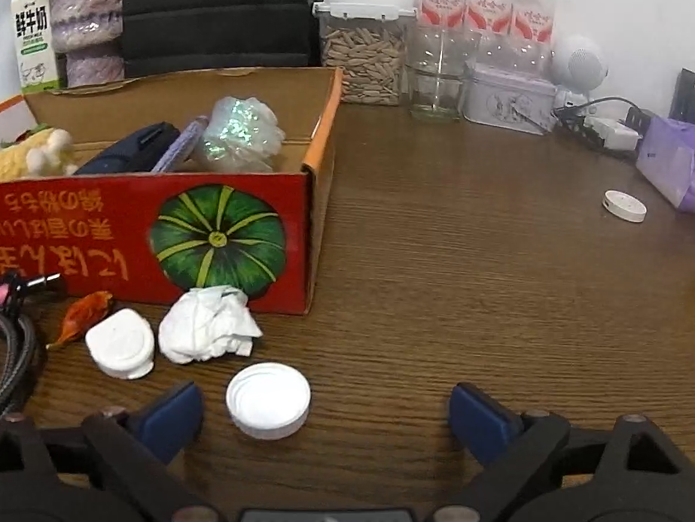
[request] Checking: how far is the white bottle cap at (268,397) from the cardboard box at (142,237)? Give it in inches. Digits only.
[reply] 3.5
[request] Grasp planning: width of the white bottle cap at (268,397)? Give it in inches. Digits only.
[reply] 1.2
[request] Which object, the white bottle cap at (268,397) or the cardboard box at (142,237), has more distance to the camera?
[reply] cardboard box
